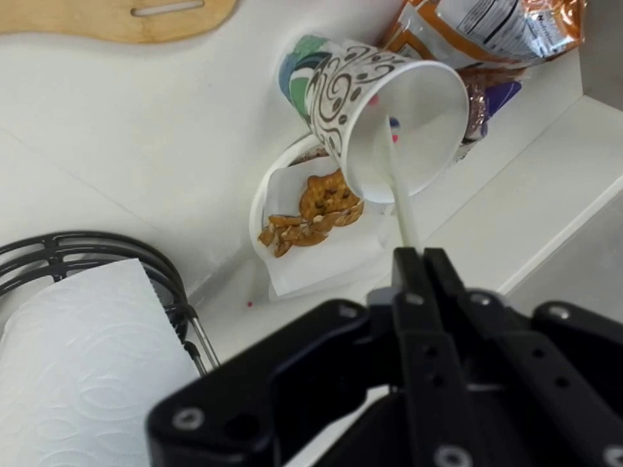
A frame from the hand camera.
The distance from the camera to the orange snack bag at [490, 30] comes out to 31.9 centimetres.
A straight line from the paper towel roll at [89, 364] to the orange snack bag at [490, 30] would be 32.4 centimetres long.
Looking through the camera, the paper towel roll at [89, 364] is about 26.2 centimetres away.
